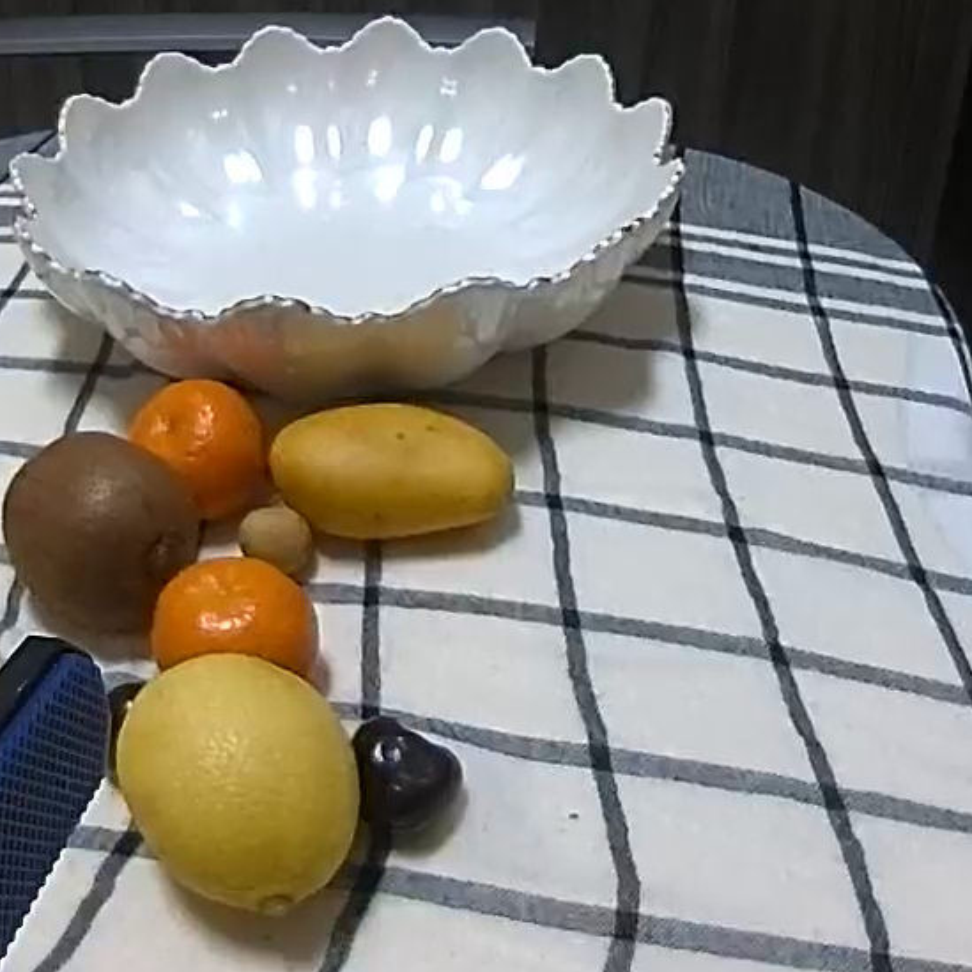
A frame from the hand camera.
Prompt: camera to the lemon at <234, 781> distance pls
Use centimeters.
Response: 21.0 cm from the camera.

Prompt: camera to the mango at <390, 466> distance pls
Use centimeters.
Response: 33.2 cm from the camera.

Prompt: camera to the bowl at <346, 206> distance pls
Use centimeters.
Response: 52.7 cm from the camera.

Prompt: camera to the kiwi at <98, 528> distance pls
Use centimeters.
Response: 28.0 cm from the camera.

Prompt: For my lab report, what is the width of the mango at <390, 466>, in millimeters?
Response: Roughly 44 mm.

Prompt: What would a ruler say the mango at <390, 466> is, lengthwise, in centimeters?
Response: About 7.6 cm, I think.

